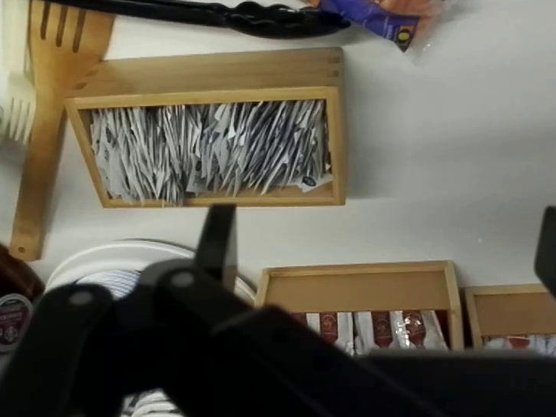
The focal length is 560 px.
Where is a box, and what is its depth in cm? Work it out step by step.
Location: (365, 287)
Edges: (282, 267), (460, 307)
Size in the image = sqrt((460 - 282)^2 + (307 - 267)^2) = 182 px
Real size: about 15.4 cm
Depth = focal length * real size / size in the image = 560 * 15.4 / 182 = 47.4 cm
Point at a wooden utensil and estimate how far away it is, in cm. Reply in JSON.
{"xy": [69, 30], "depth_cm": 38.8}
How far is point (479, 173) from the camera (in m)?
0.42
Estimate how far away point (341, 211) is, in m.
0.46
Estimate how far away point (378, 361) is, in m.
0.09
